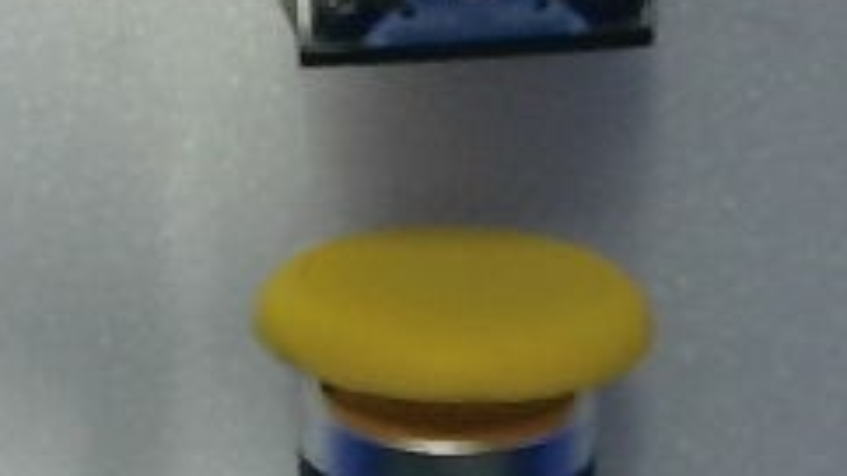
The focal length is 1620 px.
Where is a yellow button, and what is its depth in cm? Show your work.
Pixel: (425, 309)
Edges: (257, 315), (649, 315)
Size in pixels = 649 - 257 = 392 px
Real size: about 3.9 cm
Distance = focal length * real size / size in pixels = 1620 * 3.9 / 392 = 16.1 cm
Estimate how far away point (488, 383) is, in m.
0.15
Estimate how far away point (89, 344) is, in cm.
17.8
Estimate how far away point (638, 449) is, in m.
0.18
